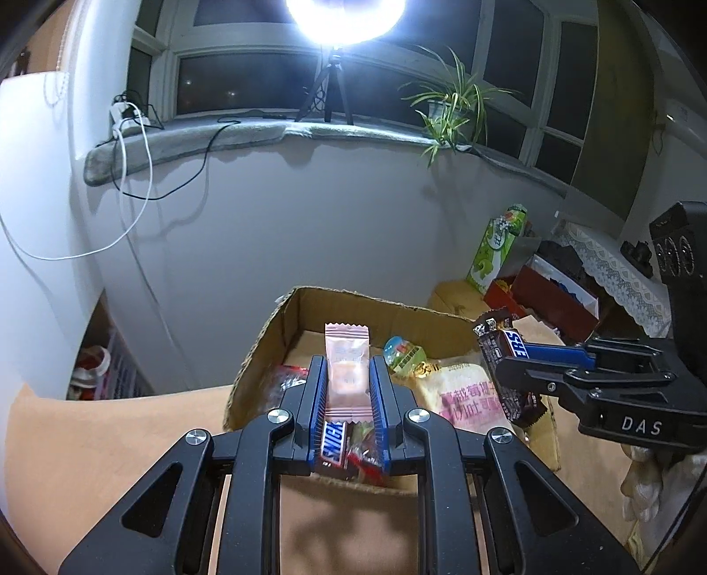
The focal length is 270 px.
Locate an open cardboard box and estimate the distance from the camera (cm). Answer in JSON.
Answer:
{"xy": [265, 335], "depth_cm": 21.5}

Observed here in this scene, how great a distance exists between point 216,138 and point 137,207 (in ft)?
0.71

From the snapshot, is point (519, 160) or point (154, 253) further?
point (519, 160)

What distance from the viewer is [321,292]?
0.27 metres

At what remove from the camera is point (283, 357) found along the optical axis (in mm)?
265

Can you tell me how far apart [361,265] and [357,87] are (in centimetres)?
97.2

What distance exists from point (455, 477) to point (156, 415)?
255 millimetres

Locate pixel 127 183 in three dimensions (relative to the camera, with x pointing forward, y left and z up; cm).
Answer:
(36.4, 42.9, 21.5)

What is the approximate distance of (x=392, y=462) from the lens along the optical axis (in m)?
0.07

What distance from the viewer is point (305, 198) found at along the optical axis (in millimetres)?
544

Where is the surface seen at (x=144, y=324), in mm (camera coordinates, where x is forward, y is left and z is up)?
(570, 541, -80)

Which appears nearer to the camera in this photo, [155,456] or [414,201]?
[155,456]

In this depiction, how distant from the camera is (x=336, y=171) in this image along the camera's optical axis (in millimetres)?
532

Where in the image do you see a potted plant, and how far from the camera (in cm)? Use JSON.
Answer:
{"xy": [450, 106], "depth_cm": 47.7}

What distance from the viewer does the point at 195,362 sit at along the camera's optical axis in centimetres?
71.4

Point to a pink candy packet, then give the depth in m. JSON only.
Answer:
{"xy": [347, 367], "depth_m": 0.120}

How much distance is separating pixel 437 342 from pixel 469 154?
0.58 meters

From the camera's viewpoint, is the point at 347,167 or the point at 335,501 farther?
the point at 347,167

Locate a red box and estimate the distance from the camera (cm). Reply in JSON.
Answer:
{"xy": [552, 292], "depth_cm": 63.7}

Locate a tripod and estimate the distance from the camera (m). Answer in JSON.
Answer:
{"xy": [331, 90], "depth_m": 0.474}

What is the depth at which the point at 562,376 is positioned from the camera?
0.338 feet

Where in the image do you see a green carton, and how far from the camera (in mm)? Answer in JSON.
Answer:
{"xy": [494, 252], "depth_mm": 790}

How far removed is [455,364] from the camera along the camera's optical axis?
234 mm
